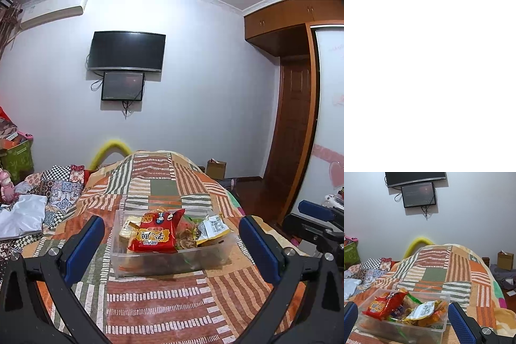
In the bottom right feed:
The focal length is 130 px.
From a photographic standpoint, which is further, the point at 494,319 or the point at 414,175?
the point at 414,175

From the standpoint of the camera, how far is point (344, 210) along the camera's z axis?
64.58 inches

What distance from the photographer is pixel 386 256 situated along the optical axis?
73.15 inches

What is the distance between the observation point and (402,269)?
0.727 m

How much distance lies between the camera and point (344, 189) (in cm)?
151.7

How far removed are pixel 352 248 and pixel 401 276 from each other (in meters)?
1.444

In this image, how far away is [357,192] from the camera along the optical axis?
1.536 m

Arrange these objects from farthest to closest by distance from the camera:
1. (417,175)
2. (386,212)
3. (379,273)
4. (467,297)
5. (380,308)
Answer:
1. (386,212)
2. (417,175)
3. (379,273)
4. (467,297)
5. (380,308)

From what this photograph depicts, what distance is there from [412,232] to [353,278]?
0.947m

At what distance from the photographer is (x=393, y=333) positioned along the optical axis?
283 millimetres

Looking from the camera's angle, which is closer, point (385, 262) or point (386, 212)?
point (385, 262)

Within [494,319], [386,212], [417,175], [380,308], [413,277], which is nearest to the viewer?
[380,308]

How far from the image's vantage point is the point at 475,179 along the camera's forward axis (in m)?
1.375

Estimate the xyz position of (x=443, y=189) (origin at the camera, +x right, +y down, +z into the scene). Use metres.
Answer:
(0.208, -0.845, 1.467)

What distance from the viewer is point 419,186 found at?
1.413 meters

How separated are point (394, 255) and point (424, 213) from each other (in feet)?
2.381

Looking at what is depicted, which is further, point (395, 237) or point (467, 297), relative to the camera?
point (395, 237)

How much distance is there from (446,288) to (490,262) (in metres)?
1.419

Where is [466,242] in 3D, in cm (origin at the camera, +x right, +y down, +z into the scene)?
(47.8, -20.5, 168.2)

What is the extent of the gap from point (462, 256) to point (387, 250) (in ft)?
4.243

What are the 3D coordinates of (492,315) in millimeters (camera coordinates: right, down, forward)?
(218, 178, 375)

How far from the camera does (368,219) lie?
5.513 feet

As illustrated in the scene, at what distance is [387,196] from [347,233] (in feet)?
2.947
